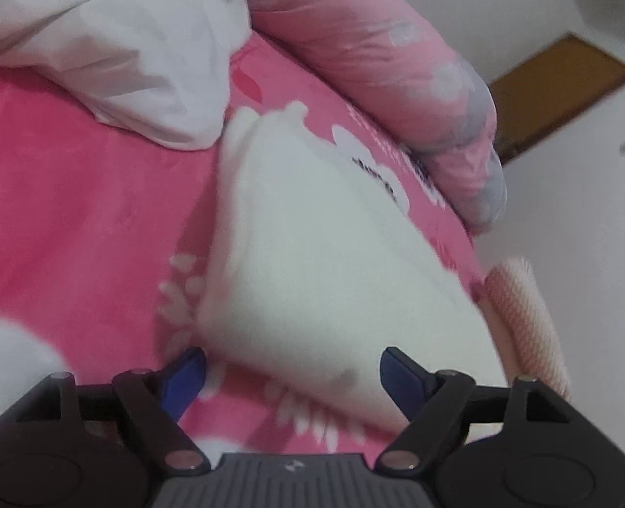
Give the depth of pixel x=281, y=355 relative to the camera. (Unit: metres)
Around 0.155 meters
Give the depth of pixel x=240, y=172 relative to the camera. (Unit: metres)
Around 0.194 meters
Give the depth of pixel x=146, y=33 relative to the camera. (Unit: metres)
Around 0.177 meters
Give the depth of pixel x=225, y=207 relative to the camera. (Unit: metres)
Around 0.172 meters
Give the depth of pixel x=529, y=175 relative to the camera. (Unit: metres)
Around 1.813 meters
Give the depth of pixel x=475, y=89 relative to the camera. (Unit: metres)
Around 0.738 meters
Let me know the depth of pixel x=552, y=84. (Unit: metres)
Around 1.898 meters
